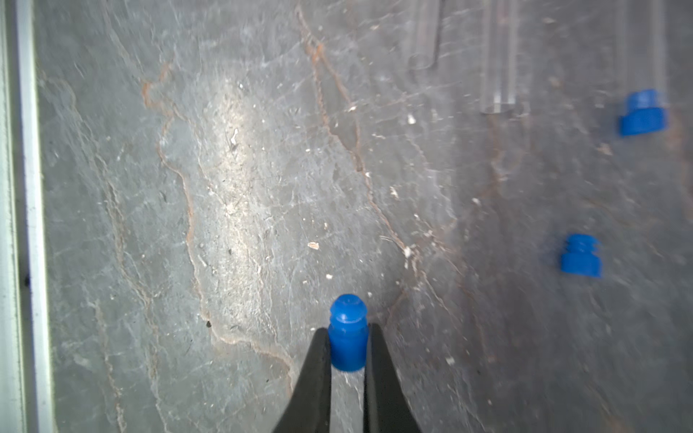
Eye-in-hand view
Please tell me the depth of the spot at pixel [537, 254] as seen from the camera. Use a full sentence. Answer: Measured from the camera, the spot at pixel [537, 254] is 5.5in away.
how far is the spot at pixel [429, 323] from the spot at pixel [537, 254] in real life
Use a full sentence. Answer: Between the spot at pixel [537, 254] and the spot at pixel [429, 323], the distance is 2.9in.
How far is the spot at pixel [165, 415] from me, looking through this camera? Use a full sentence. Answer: In camera coordinates, the spot at pixel [165, 415] has a depth of 5.6in.
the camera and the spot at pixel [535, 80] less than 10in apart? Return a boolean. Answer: True
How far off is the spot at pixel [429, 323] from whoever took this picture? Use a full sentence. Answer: The spot at pixel [429, 323] appears at a camera distance of 5.5in.
